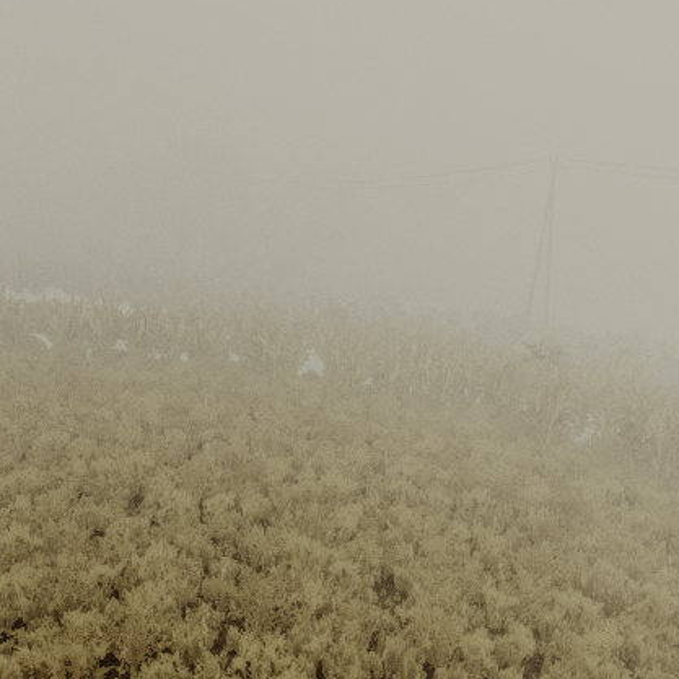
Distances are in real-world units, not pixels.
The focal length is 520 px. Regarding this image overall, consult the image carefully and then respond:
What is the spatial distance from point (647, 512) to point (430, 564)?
17.0 ft

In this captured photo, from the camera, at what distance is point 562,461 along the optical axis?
38.9 feet

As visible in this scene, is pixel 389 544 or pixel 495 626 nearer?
pixel 495 626

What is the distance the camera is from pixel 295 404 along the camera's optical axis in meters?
15.1

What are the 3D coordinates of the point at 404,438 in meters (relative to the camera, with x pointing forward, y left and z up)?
(12.46, -1.54, -2.39)

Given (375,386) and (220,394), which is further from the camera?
(375,386)

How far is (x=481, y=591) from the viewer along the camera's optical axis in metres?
6.85

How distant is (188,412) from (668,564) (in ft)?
33.4

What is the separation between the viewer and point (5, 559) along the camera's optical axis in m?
6.53

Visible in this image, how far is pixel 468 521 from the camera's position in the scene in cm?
932

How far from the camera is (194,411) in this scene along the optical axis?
12439mm

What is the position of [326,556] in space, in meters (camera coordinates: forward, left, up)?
(7.31, 0.19, -3.06)

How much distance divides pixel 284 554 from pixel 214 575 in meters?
1.01

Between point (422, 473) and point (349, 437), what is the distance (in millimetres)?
1885

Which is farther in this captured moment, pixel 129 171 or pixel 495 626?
pixel 129 171

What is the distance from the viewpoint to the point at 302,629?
6.07 meters

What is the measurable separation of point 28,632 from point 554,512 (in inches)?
331

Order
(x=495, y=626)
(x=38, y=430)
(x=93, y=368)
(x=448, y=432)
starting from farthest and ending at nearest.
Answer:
(x=93, y=368) > (x=448, y=432) > (x=38, y=430) > (x=495, y=626)

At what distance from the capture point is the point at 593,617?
6.62m

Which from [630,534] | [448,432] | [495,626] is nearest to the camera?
[495,626]

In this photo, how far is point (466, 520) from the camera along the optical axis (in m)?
9.29
